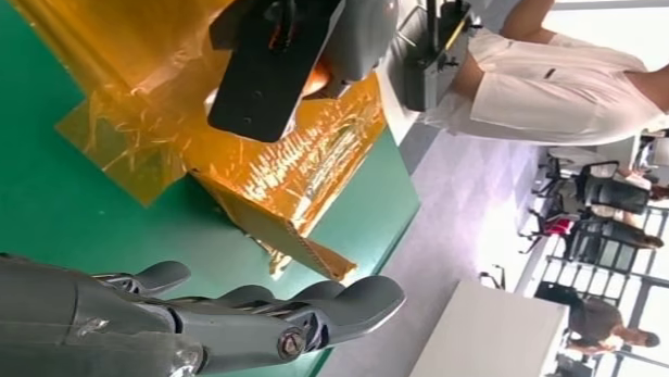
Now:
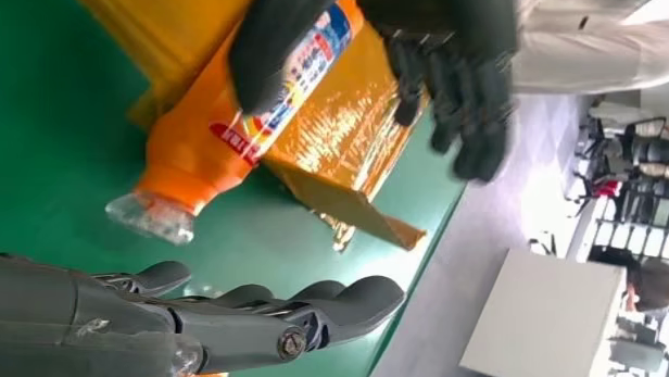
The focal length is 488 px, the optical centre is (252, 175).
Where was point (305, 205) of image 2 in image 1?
[241, 229]
